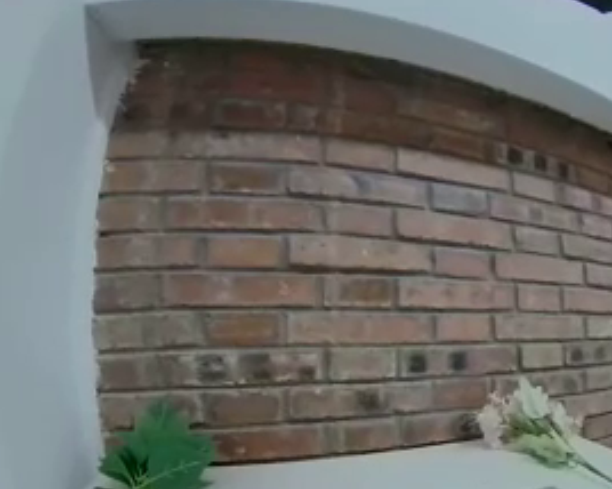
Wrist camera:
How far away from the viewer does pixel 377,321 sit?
roughly 0.534 metres
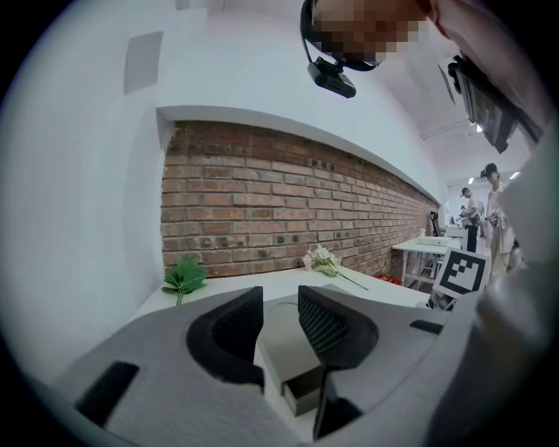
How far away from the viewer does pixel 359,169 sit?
roughly 0.845 metres
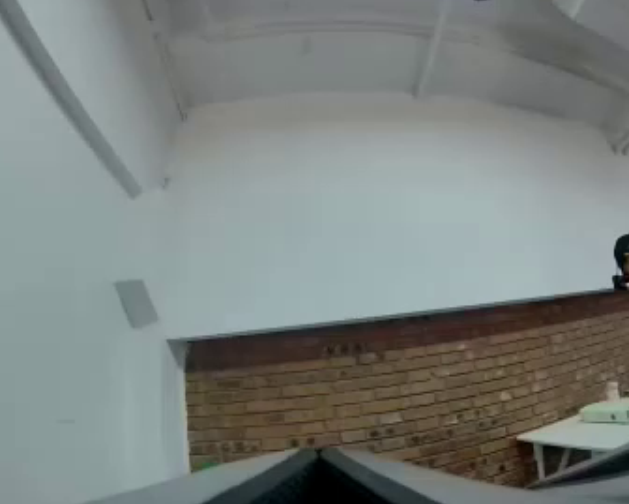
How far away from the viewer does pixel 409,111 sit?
roughly 1.970 metres
